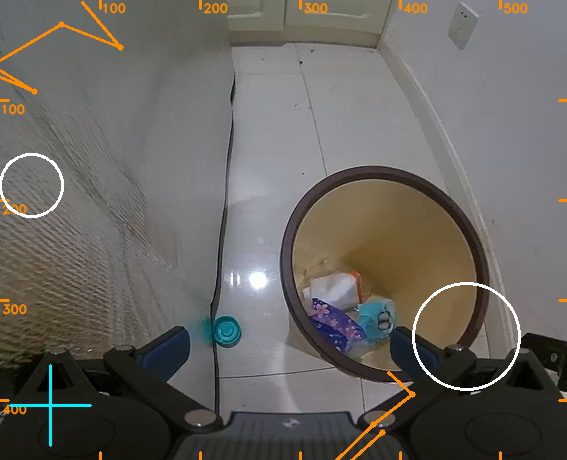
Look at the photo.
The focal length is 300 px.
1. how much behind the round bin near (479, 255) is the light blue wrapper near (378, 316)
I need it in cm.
Around 15.1 cm, I think.
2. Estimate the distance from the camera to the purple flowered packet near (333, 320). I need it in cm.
The purple flowered packet near (333, 320) sits about 47.0 cm away.
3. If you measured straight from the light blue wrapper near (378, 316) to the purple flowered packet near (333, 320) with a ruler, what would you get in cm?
The distance is about 7.5 cm.
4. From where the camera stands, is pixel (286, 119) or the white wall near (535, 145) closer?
Should be the white wall near (535, 145).
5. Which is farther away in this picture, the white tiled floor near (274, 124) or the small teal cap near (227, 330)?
Farther: the white tiled floor
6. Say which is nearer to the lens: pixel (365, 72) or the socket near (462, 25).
The closer one is the socket near (462, 25).
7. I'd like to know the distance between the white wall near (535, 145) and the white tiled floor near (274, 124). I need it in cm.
Best guess: 58.5 cm.
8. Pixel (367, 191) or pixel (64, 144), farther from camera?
Pixel (367, 191).
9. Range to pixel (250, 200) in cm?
Around 62.7 cm.
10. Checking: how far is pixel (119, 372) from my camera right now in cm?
Close to 7.2 cm.
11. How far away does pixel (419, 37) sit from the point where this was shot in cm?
It's roughly 68.5 cm from the lens.
